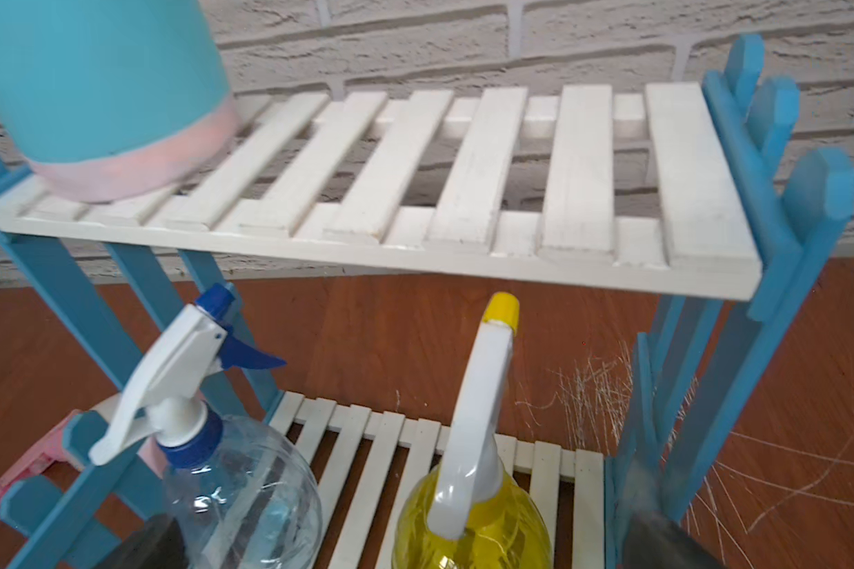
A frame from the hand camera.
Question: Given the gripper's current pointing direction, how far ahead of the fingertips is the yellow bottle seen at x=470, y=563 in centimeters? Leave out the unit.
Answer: 7.9

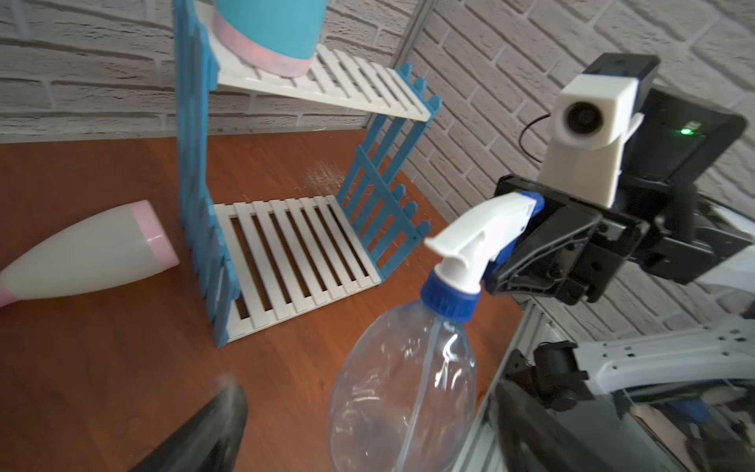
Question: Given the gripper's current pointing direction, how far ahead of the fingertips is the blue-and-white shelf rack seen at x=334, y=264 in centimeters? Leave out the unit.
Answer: 35.2

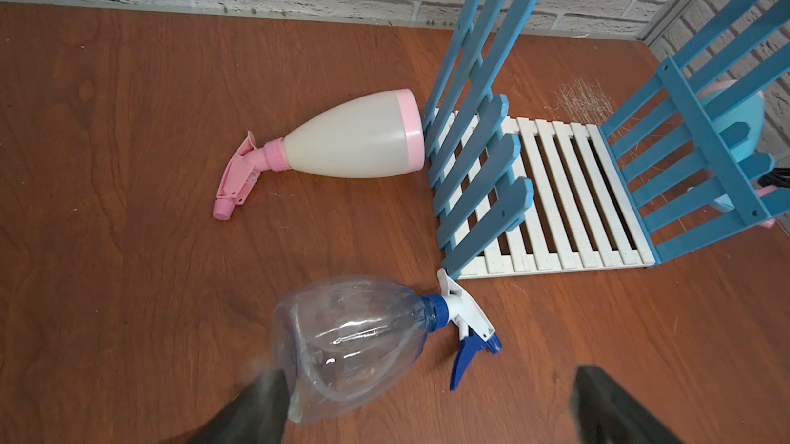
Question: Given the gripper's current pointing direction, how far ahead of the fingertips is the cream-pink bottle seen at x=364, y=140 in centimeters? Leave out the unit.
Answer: 24.3

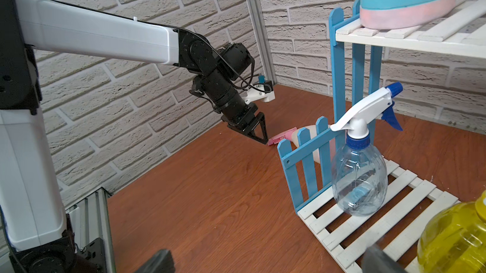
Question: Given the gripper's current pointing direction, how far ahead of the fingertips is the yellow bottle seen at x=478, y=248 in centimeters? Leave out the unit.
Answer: 6.9

